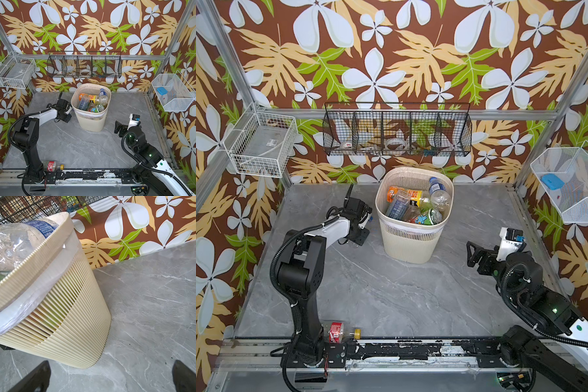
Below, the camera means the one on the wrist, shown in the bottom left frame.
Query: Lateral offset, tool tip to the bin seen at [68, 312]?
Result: 0.071 m left
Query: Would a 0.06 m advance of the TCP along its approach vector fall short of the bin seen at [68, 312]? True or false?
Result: True
